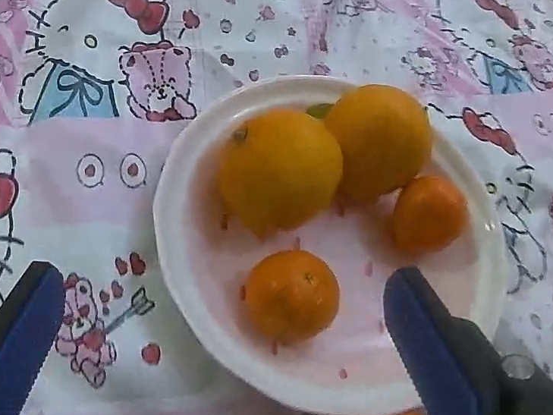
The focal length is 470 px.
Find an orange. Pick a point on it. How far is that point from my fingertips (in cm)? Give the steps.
Where the fingertips would meet: at (222, 268), depth: about 13.1 cm
Orange: at (289, 290), depth: about 19.7 cm
Ahead = object depth - fingertip depth = 19.7 - 13.1 = 6.6 cm
Right of the fingertips: about 2.9 cm
Down from the fingertips: about 2.8 cm
Straight-line distance = sqrt(ahead^2 + right^2 + down^2) = sqrt(6.6^2 + 2.9^2 + 2.8^2) = 7.7 cm
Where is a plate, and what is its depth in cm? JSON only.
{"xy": [348, 373], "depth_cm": 20.0}
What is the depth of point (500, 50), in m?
0.345
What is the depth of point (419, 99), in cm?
30.1
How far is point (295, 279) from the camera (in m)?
0.200
